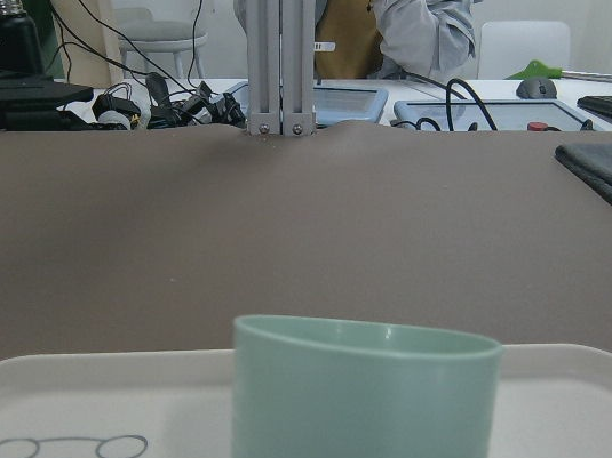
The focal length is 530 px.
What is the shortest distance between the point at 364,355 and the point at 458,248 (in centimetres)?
21.7

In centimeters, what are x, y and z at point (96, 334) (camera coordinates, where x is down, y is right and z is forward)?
(5.4, -10.7, 27.3)

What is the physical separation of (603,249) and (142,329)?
0.978ft

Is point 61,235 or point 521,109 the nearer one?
point 61,235

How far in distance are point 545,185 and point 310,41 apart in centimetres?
24.4

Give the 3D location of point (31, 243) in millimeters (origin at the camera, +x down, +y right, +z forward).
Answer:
(10, -181, 353)

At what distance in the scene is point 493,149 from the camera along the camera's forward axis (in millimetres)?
526

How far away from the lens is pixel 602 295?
309 millimetres

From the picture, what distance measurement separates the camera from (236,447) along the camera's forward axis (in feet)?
0.574

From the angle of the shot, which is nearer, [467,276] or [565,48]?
[467,276]

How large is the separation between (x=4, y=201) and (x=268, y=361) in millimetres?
336

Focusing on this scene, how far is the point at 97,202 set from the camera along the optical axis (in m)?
0.409

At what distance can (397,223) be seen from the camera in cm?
38.4

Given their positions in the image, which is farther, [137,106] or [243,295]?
[137,106]

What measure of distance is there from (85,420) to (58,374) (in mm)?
28

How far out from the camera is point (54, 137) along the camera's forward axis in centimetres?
53.7

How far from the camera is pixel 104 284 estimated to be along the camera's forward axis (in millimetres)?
312

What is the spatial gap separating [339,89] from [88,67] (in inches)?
20.37

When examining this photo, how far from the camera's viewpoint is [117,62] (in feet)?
3.688

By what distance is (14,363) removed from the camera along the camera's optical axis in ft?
0.768

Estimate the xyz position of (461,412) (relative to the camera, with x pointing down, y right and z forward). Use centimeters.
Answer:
(6.2, 5.2, 17.7)

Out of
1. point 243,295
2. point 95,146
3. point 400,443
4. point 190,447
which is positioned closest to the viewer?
point 400,443

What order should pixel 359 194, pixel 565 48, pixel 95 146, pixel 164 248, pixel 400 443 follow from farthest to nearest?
pixel 565 48 > pixel 95 146 > pixel 359 194 > pixel 164 248 > pixel 400 443
